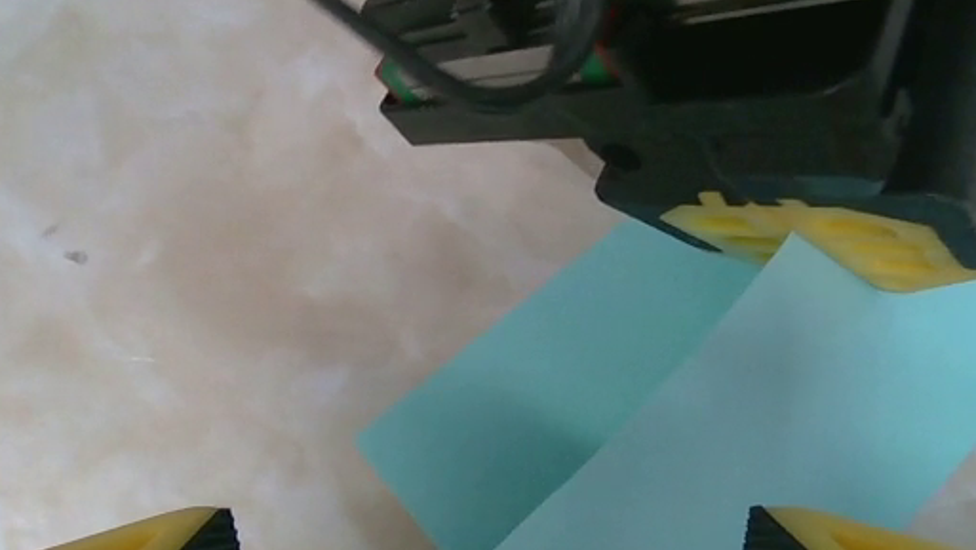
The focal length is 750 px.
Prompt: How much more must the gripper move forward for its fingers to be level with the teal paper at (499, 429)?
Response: approximately 3 in

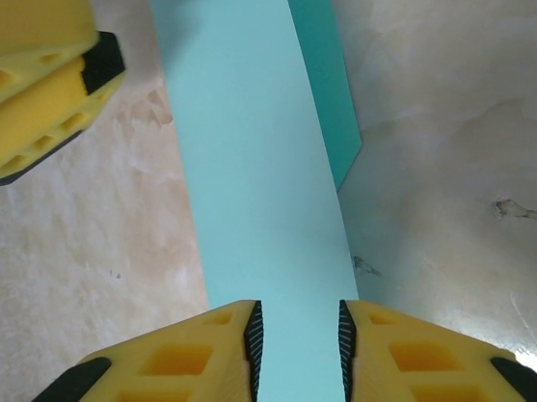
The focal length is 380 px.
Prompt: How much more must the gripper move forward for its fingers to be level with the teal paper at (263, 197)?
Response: approximately 2 in

